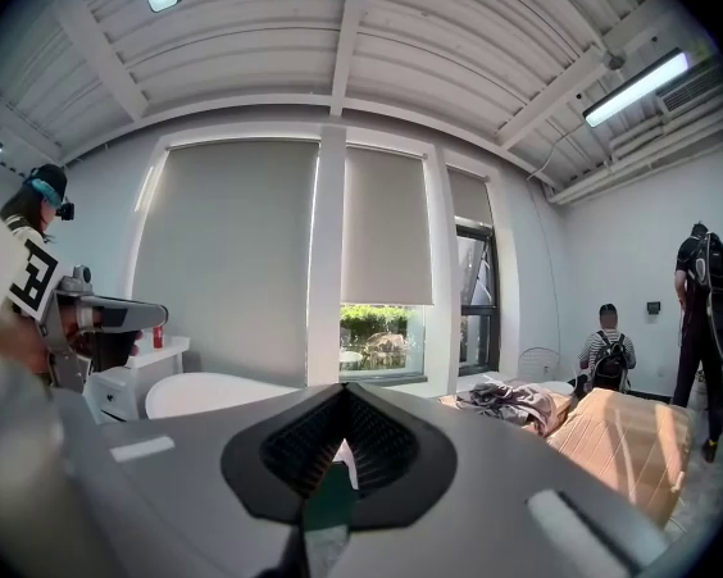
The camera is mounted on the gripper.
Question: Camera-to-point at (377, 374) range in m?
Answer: 1.60

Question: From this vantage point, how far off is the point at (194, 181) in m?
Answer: 1.18

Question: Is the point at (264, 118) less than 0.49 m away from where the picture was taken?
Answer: No.

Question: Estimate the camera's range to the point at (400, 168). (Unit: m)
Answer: 1.62

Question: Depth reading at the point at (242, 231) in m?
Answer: 1.26

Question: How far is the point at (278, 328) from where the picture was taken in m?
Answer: 1.26

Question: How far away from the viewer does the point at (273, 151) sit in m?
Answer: 1.36

